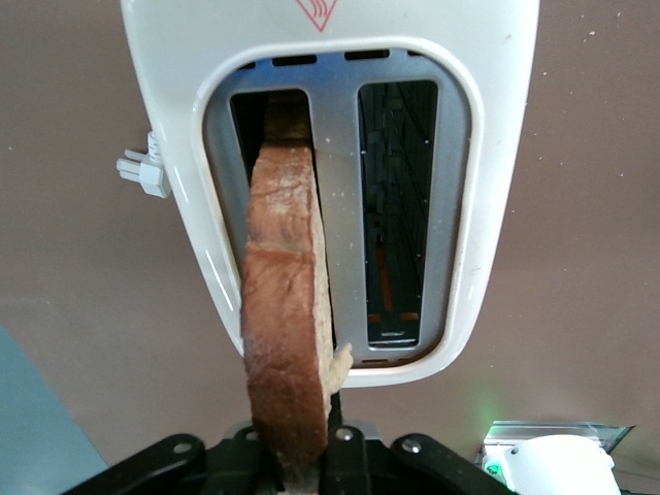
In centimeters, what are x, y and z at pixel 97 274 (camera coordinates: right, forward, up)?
(-22.9, 38.5, -2.2)

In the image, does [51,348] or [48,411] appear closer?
[51,348]

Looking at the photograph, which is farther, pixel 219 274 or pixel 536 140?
pixel 536 140

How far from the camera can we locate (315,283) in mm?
96

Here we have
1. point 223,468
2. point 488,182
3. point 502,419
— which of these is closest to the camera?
point 223,468

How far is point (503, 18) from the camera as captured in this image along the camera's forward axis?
108mm

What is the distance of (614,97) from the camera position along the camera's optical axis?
279 mm

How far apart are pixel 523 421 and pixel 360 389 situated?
236 millimetres

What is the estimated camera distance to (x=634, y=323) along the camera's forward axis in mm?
419

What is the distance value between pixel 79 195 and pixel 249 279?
310mm

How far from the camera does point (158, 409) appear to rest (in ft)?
1.744

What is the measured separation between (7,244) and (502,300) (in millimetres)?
474

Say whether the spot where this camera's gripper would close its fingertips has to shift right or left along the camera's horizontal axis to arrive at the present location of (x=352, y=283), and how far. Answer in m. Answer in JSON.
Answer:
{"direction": "right", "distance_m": 0.019}

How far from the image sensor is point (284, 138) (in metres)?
0.134

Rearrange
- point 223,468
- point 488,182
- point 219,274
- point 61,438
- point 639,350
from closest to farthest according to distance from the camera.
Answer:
1. point 223,468
2. point 488,182
3. point 219,274
4. point 639,350
5. point 61,438

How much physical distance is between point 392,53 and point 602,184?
28.6cm

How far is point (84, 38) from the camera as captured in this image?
0.849 feet

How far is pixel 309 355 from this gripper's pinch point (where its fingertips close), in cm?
8.5

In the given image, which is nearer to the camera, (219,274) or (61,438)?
(219,274)

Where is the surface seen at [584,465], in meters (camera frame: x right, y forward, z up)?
(0.322, 0.509, -0.274)

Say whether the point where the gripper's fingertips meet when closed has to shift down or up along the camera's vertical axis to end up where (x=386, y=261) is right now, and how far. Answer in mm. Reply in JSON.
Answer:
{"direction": "up", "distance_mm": 58}

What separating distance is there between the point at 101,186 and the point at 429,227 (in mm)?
287

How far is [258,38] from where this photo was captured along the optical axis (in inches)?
4.39

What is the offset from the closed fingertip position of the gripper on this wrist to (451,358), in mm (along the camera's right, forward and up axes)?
(69, 35, 9)

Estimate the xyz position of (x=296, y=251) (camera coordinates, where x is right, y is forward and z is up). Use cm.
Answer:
(-0.9, 9.8, 0.0)

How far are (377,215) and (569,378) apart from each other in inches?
17.57

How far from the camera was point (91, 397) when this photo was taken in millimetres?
515
